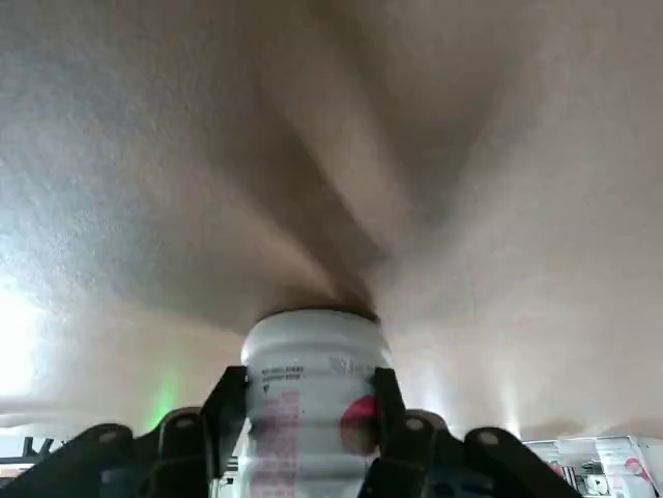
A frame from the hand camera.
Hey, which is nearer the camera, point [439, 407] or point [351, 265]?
point [351, 265]
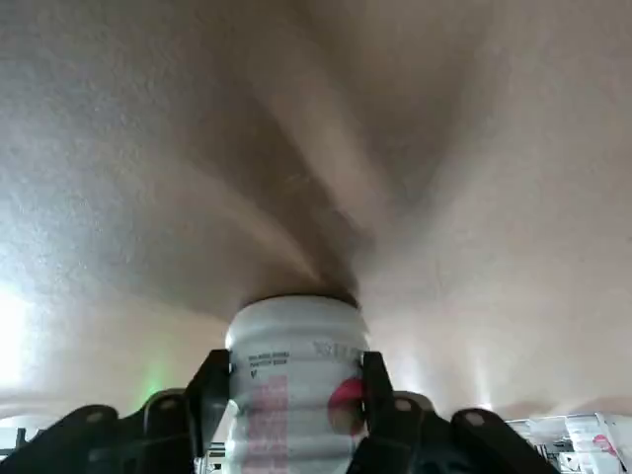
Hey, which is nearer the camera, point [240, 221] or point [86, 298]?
point [240, 221]
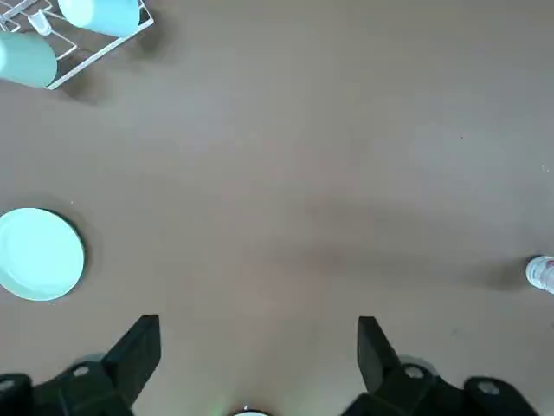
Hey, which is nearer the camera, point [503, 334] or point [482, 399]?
point [482, 399]
